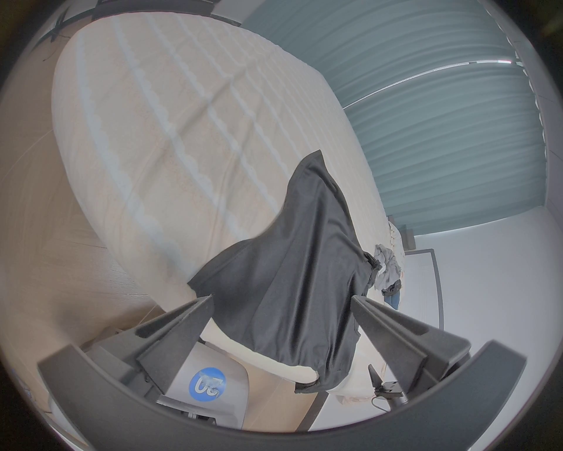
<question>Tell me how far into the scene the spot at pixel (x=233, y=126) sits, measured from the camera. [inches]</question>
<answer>approx. 7.9 inches</answer>
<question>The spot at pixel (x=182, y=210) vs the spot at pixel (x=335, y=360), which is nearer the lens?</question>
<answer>the spot at pixel (x=182, y=210)</answer>
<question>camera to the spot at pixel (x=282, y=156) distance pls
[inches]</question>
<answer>approx. 10.7 inches</answer>
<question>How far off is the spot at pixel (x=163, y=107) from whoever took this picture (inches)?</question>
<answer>approx. 4.9 inches</answer>
